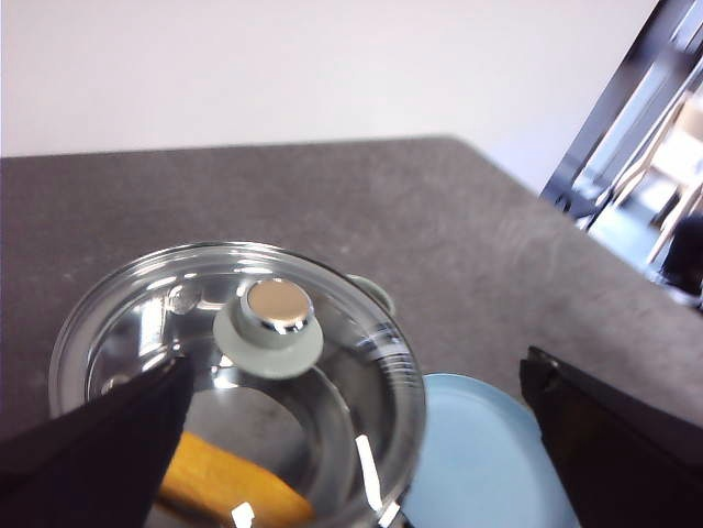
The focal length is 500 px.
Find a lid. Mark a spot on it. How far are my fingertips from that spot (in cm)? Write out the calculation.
Where the fingertips would meet: at (359, 365), depth: about 13.3 cm
Lid: at (311, 393), depth: about 45.0 cm
Forward = object depth - fingertip depth = 45.0 - 13.3 = 31.7 cm
Right of the fingertips: about -4.3 cm
Down from the fingertips: about 8.9 cm
Total distance = sqrt(forward^2 + right^2 + down^2) = sqrt(31.7^2 + (-4.3)^2 + 8.9^2) = 33.2 cm
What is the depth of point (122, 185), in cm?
66.2
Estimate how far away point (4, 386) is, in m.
0.42
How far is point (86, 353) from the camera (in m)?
0.31
